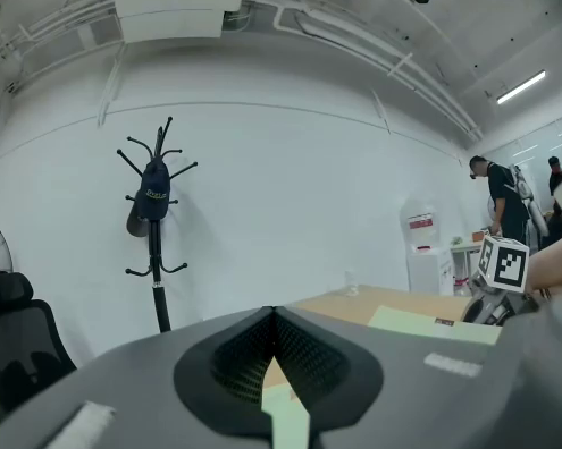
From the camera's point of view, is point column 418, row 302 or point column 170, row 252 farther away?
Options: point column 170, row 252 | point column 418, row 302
point column 170, row 252
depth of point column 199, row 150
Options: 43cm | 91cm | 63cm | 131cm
91cm
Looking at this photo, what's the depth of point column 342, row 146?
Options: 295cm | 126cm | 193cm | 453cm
126cm
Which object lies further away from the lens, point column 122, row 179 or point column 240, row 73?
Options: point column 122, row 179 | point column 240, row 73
point column 240, row 73
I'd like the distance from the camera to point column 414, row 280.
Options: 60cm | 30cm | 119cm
119cm
